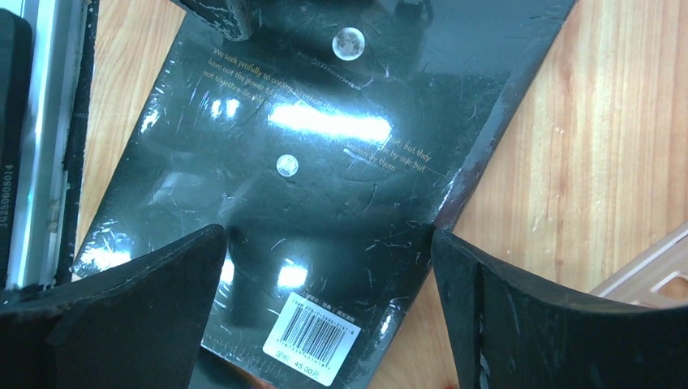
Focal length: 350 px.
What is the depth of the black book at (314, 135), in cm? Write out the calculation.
Physical size ≈ 14.7 cm
Endpoints: (168, 57), (459, 212)
Size in pixels = sqrt((459 - 168)^2 + (212 - 57)^2) = 330 px
Distance = focal length * physical size / size in pixels = 350 * 14.7 / 330 = 15.6 cm
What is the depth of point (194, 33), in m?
0.154
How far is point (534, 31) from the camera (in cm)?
14.4
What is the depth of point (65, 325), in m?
0.064
